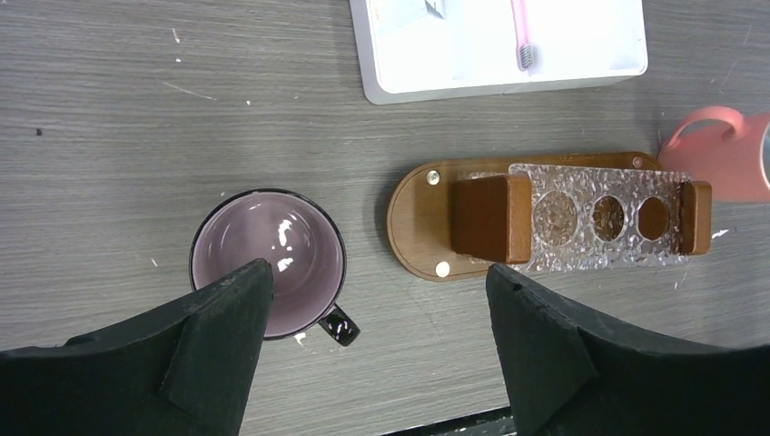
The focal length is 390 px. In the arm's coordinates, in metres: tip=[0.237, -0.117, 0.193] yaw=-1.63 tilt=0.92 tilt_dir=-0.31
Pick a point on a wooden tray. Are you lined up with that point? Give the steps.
Wooden tray: pixel (418, 208)
Where the gripper would land if lowered vertically: (327, 249)
Gap right in the image ~ 0.081 m
Gap up in the image ~ 0.030 m
Image right, in the arm's axes = (cos(yaw), sin(yaw)) = (cos(-1.63), sin(-1.63)) = (-0.059, -0.998)
Image up, in the arm's axes = (-sin(yaw), cos(yaw)) = (0.998, -0.059)
Move = gap right * image right + gap up * image up = 0.081 * (-0.059, -0.998) + 0.030 * (0.998, -0.059) = (0.025, -0.083) m
New position = tip + move = (0.237, -0.117) + (0.025, -0.083) = (0.262, -0.200) m
Distance to move = sqrt(0.025**2 + (-0.083)**2) = 0.087 m
Lined up (within 0.02 m)? 0.087 >= 0.02, so no
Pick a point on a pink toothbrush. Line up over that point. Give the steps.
Pink toothbrush: pixel (525, 47)
Where the gripper would land if lowered vertically: (327, 249)
Gap right in the image ~ 0.196 m
Gap up in the image ~ 0.183 m
Image right, in the arm's axes = (cos(yaw), sin(yaw)) = (cos(-1.63), sin(-1.63)) = (-0.059, -0.998)
Image up, in the arm's axes = (-sin(yaw), cos(yaw)) = (0.998, -0.059)
Move = gap right * image right + gap up * image up = 0.196 * (-0.059, -0.998) + 0.183 * (0.998, -0.059) = (0.171, -0.206) m
New position = tip + move = (0.237, -0.117) + (0.171, -0.206) = (0.408, -0.323) m
Distance to move = sqrt(0.171**2 + (-0.206)**2) = 0.268 m
Lined up before the move (within 0.02 m)? 0.268 >= 0.02, so no
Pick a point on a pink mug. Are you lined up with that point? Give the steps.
Pink mug: pixel (720, 153)
Where the gripper would land if lowered vertically: (327, 249)
Gap right in the image ~ 0.363 m
Gap up in the image ~ 0.082 m
Image right, in the arm's axes = (cos(yaw), sin(yaw)) = (cos(-1.63), sin(-1.63)) = (-0.059, -0.998)
Image up, in the arm's axes = (-sin(yaw), cos(yaw)) = (0.998, -0.059)
Move = gap right * image right + gap up * image up = 0.363 * (-0.059, -0.998) + 0.082 * (0.998, -0.059) = (0.060, -0.367) m
New position = tip + move = (0.237, -0.117) + (0.060, -0.367) = (0.297, -0.484) m
Distance to move = sqrt(0.060**2 + (-0.367)**2) = 0.372 m
Lined up (within 0.02 m)? 0.372 >= 0.02, so no
